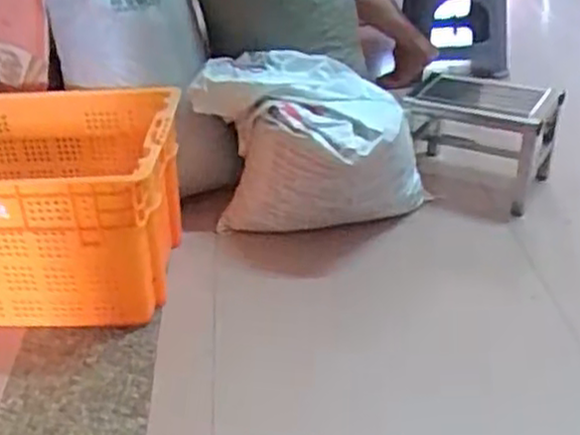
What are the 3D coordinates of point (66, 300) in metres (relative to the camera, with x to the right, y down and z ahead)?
(-0.398, 0.148, 1.270)

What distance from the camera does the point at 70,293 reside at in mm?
1259

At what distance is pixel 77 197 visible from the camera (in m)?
1.13

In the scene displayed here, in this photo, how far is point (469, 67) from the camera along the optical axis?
2.58 m

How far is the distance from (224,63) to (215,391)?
2.943 feet

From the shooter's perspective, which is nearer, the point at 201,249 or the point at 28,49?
the point at 28,49

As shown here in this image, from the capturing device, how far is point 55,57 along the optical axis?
152.1 cm

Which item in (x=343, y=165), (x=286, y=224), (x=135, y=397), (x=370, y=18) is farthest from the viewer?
(x=370, y=18)

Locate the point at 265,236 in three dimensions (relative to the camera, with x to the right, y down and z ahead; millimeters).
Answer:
(-54, 43, 1608)

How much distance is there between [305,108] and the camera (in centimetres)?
146.7

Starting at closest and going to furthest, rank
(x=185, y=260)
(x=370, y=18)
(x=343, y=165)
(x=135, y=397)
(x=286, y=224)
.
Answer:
(x=135, y=397)
(x=343, y=165)
(x=286, y=224)
(x=185, y=260)
(x=370, y=18)

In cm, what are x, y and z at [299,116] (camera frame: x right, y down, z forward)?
(1.8, -19.6, 142.2)

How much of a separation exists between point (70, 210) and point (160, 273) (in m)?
0.28

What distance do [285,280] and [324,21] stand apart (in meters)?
0.61

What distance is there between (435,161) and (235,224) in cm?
58.1

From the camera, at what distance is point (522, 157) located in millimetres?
1682

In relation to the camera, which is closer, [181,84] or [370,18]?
[181,84]

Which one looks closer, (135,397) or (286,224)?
(135,397)

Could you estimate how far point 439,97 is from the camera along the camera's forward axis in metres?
1.82

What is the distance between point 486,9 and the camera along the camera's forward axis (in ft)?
8.23

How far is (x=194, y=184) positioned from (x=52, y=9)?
489 mm

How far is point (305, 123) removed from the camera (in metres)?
1.39

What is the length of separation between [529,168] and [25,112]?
1.12 m
